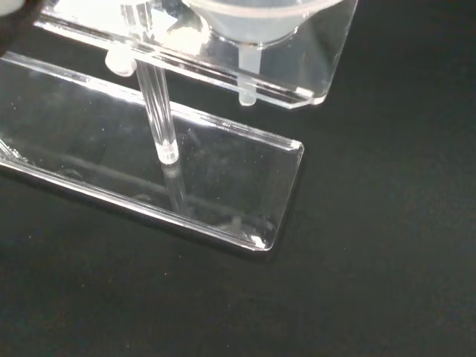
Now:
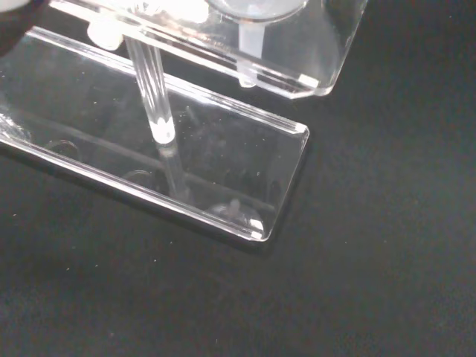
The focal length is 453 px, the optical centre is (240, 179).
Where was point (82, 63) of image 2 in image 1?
[89, 95]
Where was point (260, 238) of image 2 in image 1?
[264, 247]
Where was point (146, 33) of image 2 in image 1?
[160, 58]
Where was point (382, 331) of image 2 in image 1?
[383, 329]
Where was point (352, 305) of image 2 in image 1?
[353, 306]
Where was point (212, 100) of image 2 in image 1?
[212, 123]
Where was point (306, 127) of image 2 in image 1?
[300, 143]
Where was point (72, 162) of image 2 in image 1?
[83, 185]
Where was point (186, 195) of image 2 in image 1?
[191, 212]
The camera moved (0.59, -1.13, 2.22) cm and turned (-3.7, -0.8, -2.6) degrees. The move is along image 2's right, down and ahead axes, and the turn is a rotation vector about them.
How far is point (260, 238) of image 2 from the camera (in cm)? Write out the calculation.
Same point in image 1: (264, 247)
Lens distortion: small
Without the rotation = (264, 247) rotated by (3.7, 0.8, 2.6) degrees = (268, 219)
Disparity in y = 219 − 238 = -19 px
Pixels from centre = 219 − 179 = 40 px
Depth = (focal length × move down − pixels from centre × move ahead) ÷ disparity = (453 × (-1.13) − 40 × 2.22) ÷ (-19) = (-511.89 − 88.8) ÷ (-19) = -600.69 ÷ (-19) = 31.6 cm
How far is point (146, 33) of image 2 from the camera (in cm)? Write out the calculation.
Same point in image 1: (160, 58)
Lens distortion: small
Without the rotation = (160, 58) rotated by (3.7, 0.8, 2.6) degrees = (171, 23)
Disparity in x = 171 − 146 = 25 px
Pixels from centre = 171 − 240 = -69 px
Depth = (focal length × move right − pixels from centre × move ahead) ÷ disparity = (453 × 0.59 − (-69) × 2.22) ÷ 25 = (267.27 − (-153.18)) ÷ 25 = 420.45 ÷ 25 = 16.8 cm
